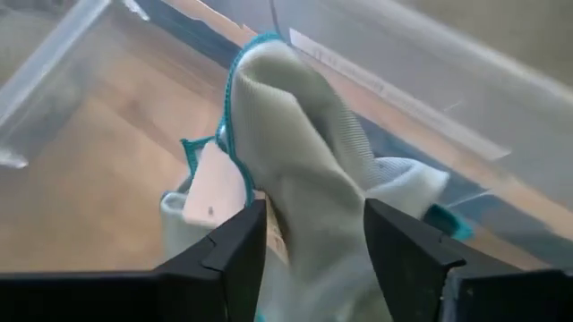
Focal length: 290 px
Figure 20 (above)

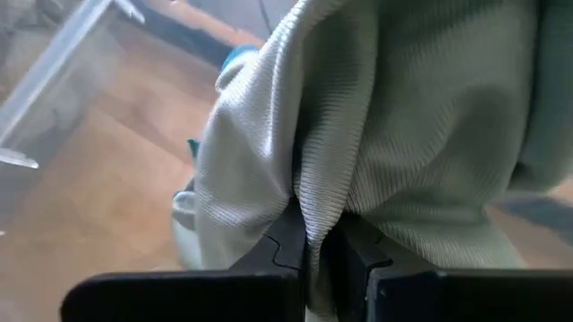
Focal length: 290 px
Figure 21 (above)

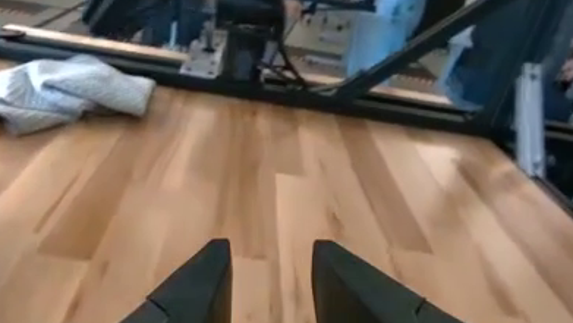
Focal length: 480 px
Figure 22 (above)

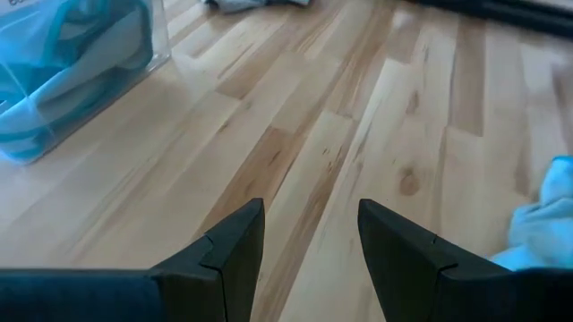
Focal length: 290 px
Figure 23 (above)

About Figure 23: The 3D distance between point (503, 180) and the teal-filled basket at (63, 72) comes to 428 millimeters.
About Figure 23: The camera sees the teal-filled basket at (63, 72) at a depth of 255 millimeters.
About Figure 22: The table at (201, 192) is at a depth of 415 millimeters.
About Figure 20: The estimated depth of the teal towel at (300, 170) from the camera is 123 millimeters.
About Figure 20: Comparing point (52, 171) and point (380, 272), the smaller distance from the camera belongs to point (380, 272).
